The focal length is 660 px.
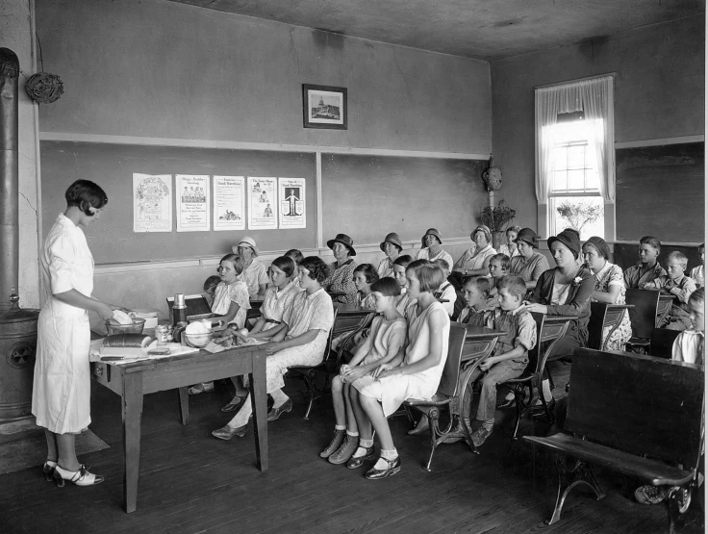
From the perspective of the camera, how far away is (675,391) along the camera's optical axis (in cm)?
284

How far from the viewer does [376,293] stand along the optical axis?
4113mm

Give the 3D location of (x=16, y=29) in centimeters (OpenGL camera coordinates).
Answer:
(-294, 207, -572)

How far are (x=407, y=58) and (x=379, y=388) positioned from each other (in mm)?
7364

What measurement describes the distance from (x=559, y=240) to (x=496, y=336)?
1739mm

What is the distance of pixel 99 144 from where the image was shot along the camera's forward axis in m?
7.11

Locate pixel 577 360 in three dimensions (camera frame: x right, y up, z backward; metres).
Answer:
(1.11, -0.46, -3.27)

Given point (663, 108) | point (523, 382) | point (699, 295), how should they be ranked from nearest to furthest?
point (699, 295) < point (523, 382) < point (663, 108)

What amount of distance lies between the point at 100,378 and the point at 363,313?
2251 millimetres

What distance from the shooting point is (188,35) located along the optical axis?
777 cm

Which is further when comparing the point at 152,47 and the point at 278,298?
the point at 152,47

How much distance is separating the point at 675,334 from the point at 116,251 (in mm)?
5715

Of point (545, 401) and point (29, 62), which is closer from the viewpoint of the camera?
point (545, 401)

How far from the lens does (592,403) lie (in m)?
3.19

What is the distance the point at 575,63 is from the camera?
32.3 ft

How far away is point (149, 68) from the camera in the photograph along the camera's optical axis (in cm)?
747

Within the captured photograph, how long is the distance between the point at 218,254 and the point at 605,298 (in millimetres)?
4618

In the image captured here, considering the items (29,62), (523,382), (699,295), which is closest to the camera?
(699,295)

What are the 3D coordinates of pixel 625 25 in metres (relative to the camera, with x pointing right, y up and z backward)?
(3.71, 3.29, -8.95)

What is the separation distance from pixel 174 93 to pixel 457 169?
193 inches

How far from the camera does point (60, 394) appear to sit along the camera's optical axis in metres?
3.56

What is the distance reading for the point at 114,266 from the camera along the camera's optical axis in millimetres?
7234

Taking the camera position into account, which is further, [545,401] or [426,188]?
[426,188]
